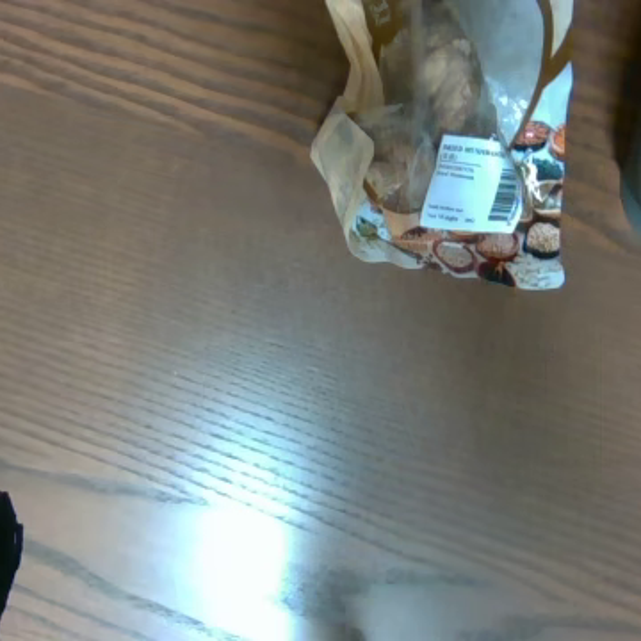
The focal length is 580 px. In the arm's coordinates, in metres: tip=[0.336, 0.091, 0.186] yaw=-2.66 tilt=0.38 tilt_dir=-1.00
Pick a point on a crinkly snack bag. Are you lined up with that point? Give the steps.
Crinkly snack bag: at (449, 152)
Where the gripper would land: (304, 355)
Offset right in the picture ~ 0.061 m
Offset up in the picture ~ 0.093 m
Picture right, in the arm's axes = (cos(yaw), sin(yaw)) = (cos(-2.66), sin(-2.66)) = (-0.886, -0.463)
Picture up, in the arm's axes = (-sin(yaw), cos(yaw)) = (0.463, -0.886)
Move = offset right * picture right + offset up * picture up = 0.061 * (-0.886, -0.463) + 0.093 * (0.463, -0.886) = (-0.011, -0.111) m
Target = tip + move = (0.336, 0.091) + (-0.011, -0.111) = (0.325, -0.020) m
Distance to move = sqrt((-0.011)**2 + (-0.111)**2) = 0.112 m
Lined up (within 0.02 m)? 0.112 >= 0.02, so no
